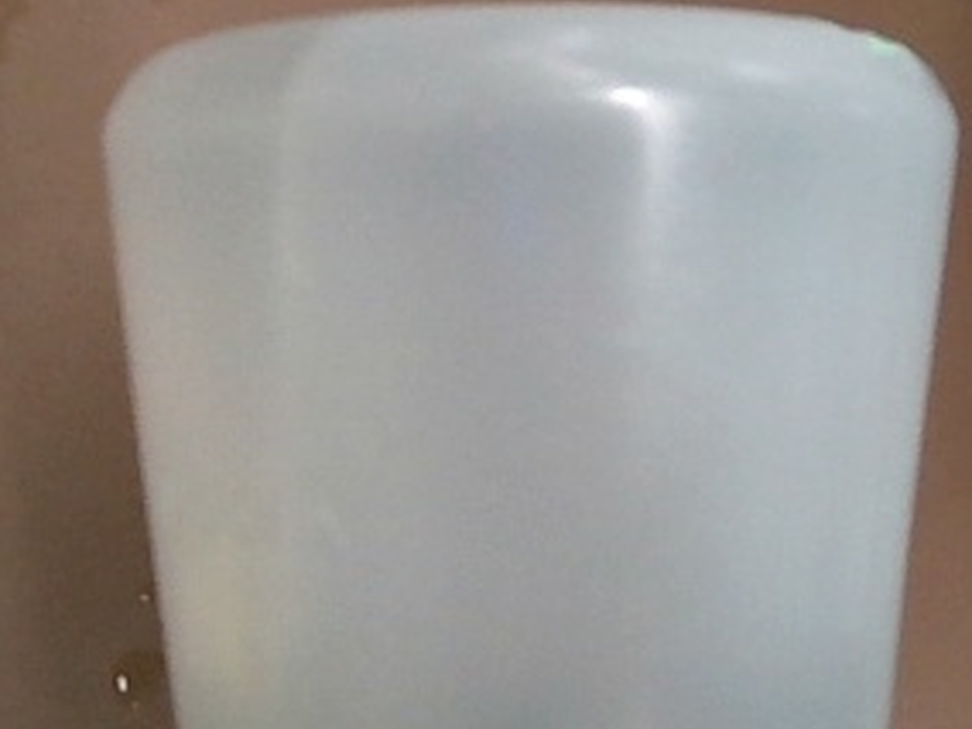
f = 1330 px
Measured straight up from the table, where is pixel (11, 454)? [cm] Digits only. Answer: 0.0
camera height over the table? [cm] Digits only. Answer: 30.2
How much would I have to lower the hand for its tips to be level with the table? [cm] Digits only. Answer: 18.3
